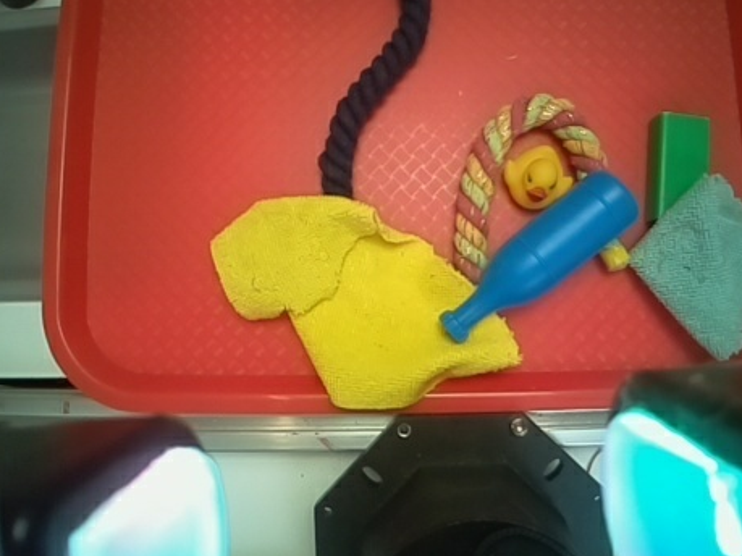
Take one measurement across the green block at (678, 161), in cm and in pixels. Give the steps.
Physical span ~ 5.0 cm
Edges: (677, 200), (680, 113)
Span in pixels = sqrt((680 - 677)**2 + (200 - 113)**2) = 87 px
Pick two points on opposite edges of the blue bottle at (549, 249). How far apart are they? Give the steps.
Physical span ~ 11.5 cm
Edges: (449, 334), (625, 187)
Span in pixels = sqrt((625 - 449)**2 + (334 - 187)**2) = 229 px
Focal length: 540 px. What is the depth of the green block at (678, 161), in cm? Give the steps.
Depth = focal length * physical span / span in pixels = 540 * 5.0 / 87 = 31.0 cm
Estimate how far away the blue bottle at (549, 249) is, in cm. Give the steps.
Depth = focal length * physical span / span in pixels = 540 * 11.5 / 229 = 27.1 cm
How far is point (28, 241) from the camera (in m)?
0.303
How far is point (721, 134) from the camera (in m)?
0.306
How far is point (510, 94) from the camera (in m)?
0.306
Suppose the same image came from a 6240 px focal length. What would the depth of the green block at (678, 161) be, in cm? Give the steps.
Depth = focal length * physical span / span in pixels = 6240 * 5.0 / 87 = 358.6 cm
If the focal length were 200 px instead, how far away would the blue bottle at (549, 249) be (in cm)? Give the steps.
Depth = focal length * physical span / span in pixels = 200 * 11.5 / 229 = 10.0 cm
